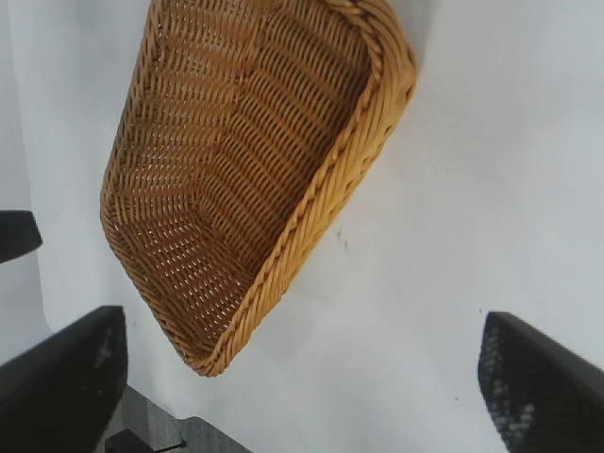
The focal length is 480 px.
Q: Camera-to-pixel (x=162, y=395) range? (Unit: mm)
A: 589
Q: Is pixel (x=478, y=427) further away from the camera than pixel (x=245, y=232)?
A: no
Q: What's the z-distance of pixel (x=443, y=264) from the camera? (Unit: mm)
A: 303
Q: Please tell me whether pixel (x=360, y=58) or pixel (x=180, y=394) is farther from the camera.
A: pixel (x=180, y=394)
